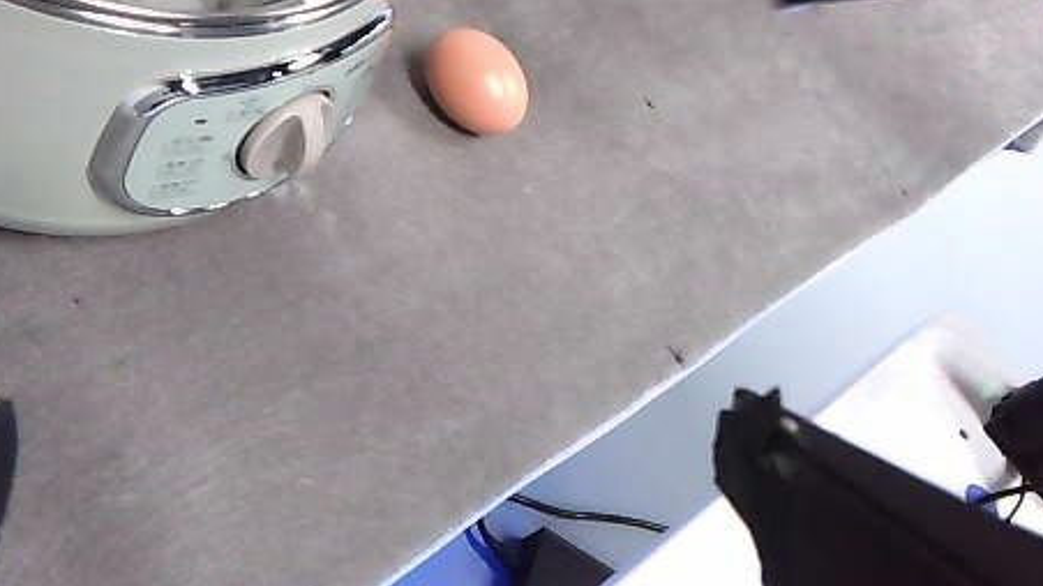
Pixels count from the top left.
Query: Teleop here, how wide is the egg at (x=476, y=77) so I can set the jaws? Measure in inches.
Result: My estimate is 2.3 in.
